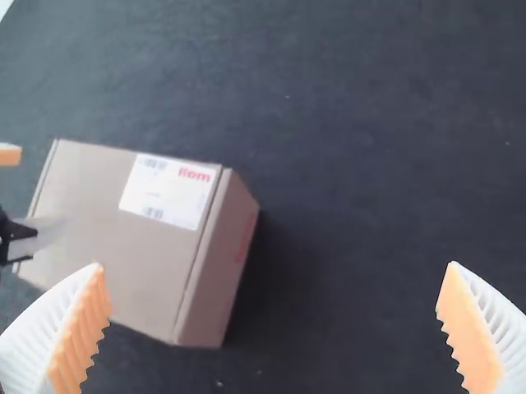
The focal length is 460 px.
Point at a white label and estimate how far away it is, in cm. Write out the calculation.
Pixel: (168, 190)
Opposite edges: (159, 221), (177, 159)
Size in the image = sqrt((177 - 159)^2 + (221 - 159)^2) = 65 px
Actual size ≈ 4.7 cm
Depth = focal length * actual size / size in the image = 460 * 4.7 / 65 = 33.3 cm
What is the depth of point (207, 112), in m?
0.44
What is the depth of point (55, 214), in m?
0.33
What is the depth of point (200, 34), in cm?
48.1
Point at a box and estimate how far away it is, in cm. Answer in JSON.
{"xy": [140, 239], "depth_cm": 30.8}
